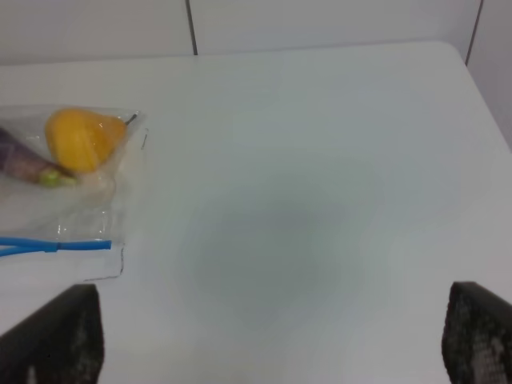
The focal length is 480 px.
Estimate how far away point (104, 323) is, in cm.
39.5
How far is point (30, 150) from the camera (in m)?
0.526
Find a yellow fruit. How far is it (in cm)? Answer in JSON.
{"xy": [82, 136], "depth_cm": 48.7}
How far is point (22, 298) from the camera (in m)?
0.417
